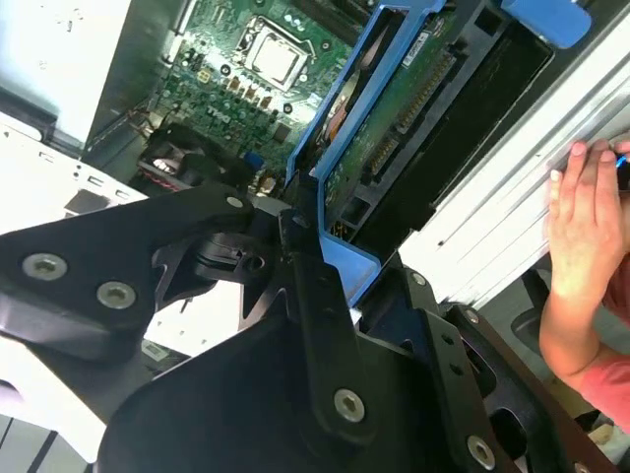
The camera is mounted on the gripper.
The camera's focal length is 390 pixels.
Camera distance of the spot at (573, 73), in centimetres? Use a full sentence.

The depth of the spot at (573, 73) is 41.8 centimetres.

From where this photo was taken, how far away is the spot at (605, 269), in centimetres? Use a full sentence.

From where the picture was taken, the spot at (605, 269) is about 47.6 centimetres away.

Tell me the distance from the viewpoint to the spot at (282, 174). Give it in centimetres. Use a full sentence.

The camera sees the spot at (282, 174) at a depth of 47.1 centimetres.

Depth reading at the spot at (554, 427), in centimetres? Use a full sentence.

From the viewpoint of this photo, the spot at (554, 427) is 8.9 centimetres away.

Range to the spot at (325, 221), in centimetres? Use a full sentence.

The z-distance from the camera to the spot at (325, 221) is 13.7 centimetres.

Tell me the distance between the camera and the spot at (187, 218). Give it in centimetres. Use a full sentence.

The spot at (187, 218) sits 9.6 centimetres from the camera.

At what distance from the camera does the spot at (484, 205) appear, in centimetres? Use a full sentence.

The distance between the lens and the spot at (484, 205) is 51.3 centimetres.

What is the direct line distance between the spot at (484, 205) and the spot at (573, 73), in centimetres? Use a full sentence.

The vector from the spot at (484, 205) to the spot at (573, 73) has a length of 17.5 centimetres.

